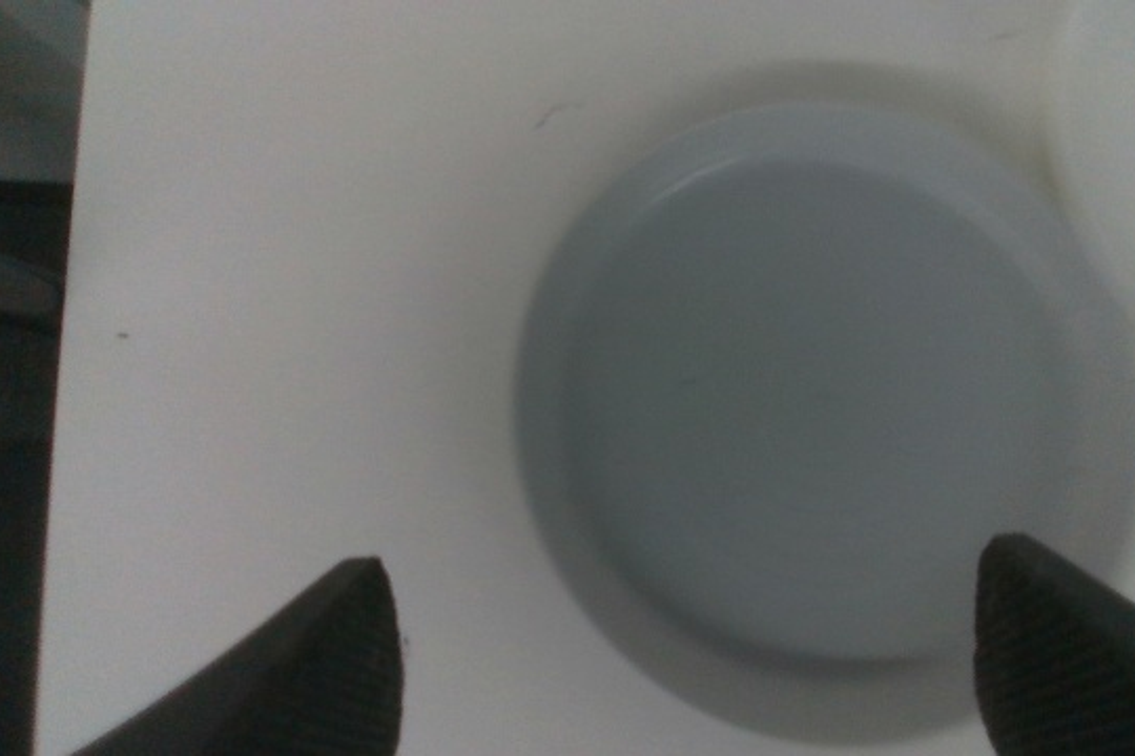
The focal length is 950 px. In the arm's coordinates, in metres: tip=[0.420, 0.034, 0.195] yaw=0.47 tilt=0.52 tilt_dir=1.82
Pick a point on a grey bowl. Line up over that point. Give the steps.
Grey bowl: at (831, 410)
Where the gripper would land: (614, 564)
Gap right in the picture ≈ 0.068 m
Gap up in the picture ≈ 0.045 m
Picture right, in the arm's axes = (cos(yaw), sin(yaw)) = (cos(0.47), sin(0.47)) = (0.892, 0.453)
Picture up, in the arm's axes = (-sin(yaw), cos(yaw)) = (-0.453, 0.892)
Move = gap right · picture right + gap up · picture up = 0.068 · (0.892, 0.453) + 0.045 · (-0.453, 0.892) = (0.040, 0.071) m
New position = tip + move = (0.420, 0.034) + (0.040, 0.071) = (0.460, 0.105) m
Distance to move = √(0.040² + 0.071²) = 0.081 m
Already lined up (within 0.02 m)? 0.081 ≥ 0.02, so no
